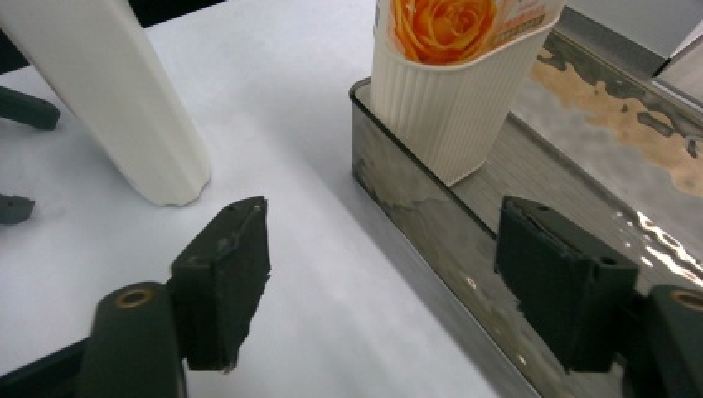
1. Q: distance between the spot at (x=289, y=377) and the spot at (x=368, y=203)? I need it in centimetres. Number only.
12.1
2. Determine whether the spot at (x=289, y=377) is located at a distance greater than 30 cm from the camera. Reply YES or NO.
NO.
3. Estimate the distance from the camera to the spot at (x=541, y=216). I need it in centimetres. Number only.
8.6
